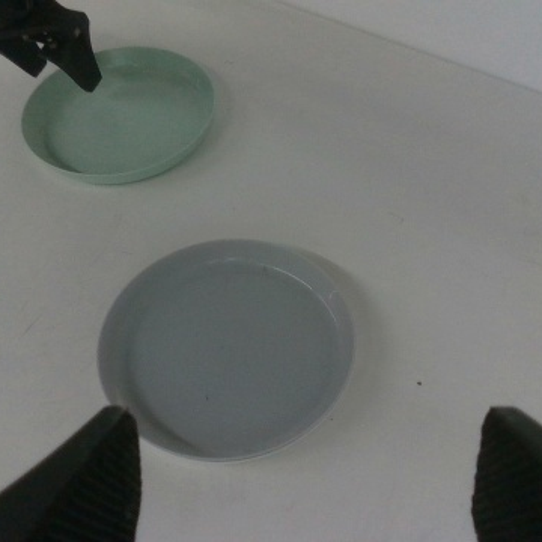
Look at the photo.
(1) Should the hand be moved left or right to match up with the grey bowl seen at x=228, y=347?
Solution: Left
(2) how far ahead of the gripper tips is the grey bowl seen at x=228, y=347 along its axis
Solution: 352 millimeters
